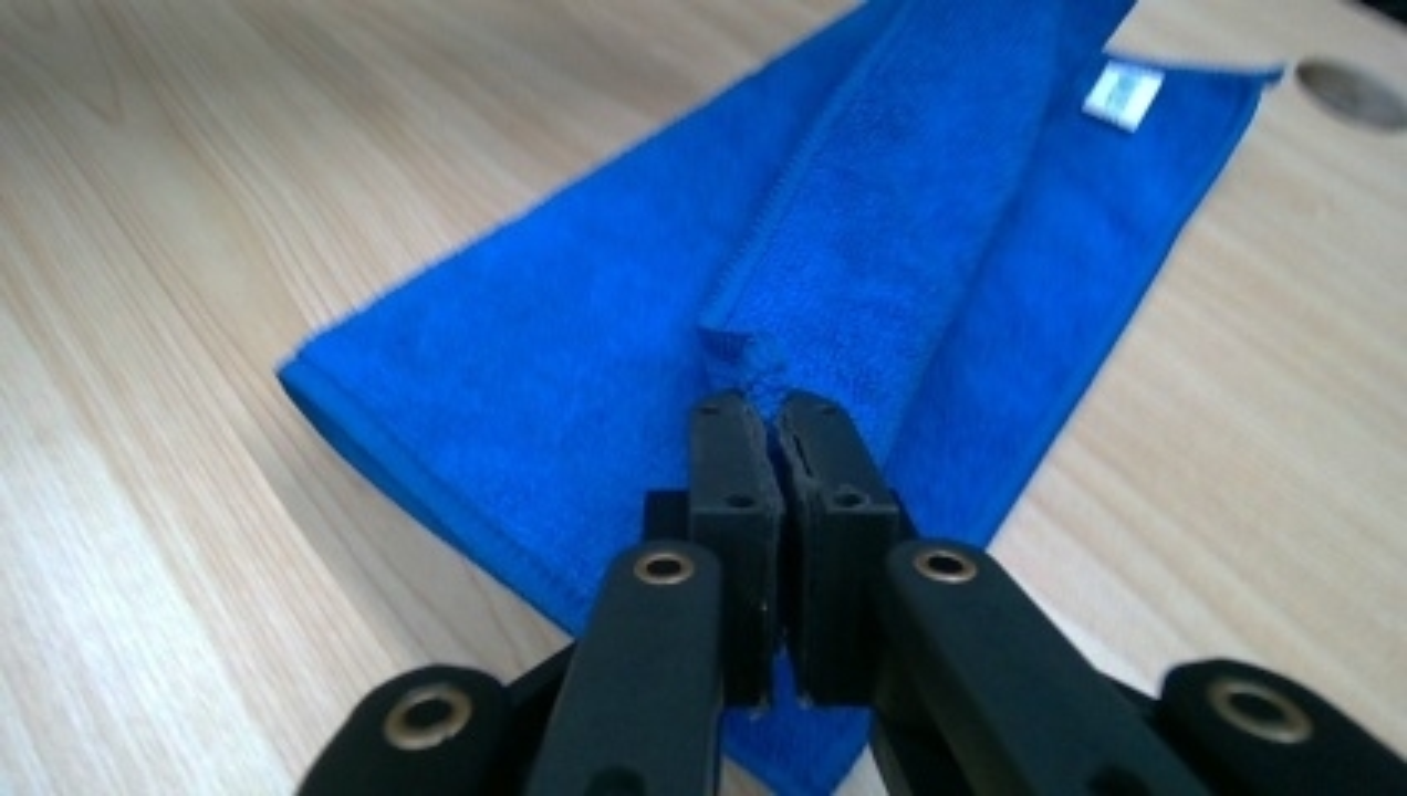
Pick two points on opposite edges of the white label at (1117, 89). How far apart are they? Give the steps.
Physical size ≈ 2.0 cm
Edge pixels: (1099, 80), (1149, 105)
Size in pixels = √((1149 − 1099)² + (105 − 80)²) = 56 px
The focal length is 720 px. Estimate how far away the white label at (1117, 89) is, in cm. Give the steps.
Distance = focal length × physical size ÷ size in pixels = 720 × 2.0 ÷ 56 = 25.7 cm
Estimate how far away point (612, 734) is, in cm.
5.1
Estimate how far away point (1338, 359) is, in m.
0.22
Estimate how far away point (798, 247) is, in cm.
17.4
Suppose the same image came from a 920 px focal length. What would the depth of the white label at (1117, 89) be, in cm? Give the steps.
Distance = focal length × physical size ÷ size in pixels = 920 × 2.0 ÷ 56 = 32.9 cm
